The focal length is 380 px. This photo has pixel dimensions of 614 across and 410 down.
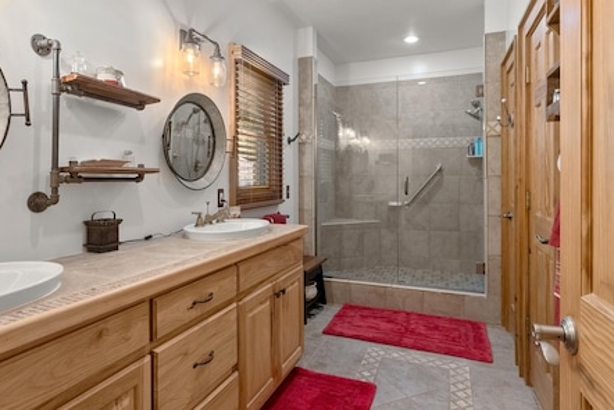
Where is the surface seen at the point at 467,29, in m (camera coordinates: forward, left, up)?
(3.52, -1.52, 1.67)

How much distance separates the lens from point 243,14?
2.59m

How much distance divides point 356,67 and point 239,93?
7.75ft

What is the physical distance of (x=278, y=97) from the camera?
3.05 m

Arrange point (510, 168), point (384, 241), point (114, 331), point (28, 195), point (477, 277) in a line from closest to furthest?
point (114, 331)
point (28, 195)
point (510, 168)
point (477, 277)
point (384, 241)

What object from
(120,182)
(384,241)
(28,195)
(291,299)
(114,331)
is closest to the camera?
(114,331)

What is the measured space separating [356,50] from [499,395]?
3.36m

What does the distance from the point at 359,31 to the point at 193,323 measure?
3.12 metres

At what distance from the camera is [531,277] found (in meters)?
2.20

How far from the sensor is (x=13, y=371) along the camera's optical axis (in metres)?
0.83

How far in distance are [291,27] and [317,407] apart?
9.60ft

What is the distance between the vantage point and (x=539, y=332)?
2.58ft

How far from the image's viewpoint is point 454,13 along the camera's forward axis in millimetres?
3160

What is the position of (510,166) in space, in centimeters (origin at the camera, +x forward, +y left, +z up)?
(270, -143, 28)

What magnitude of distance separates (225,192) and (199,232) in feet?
2.24

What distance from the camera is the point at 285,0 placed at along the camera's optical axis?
2.94 metres

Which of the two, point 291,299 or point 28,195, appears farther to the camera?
point 291,299

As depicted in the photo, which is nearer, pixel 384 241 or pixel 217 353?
pixel 217 353

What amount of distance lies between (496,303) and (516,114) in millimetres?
1588

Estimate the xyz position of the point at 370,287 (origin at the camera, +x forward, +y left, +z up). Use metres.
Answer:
(3.60, -0.58, -0.74)

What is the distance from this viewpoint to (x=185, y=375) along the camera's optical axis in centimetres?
135

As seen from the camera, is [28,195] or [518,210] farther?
[518,210]

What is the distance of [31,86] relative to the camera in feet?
4.37
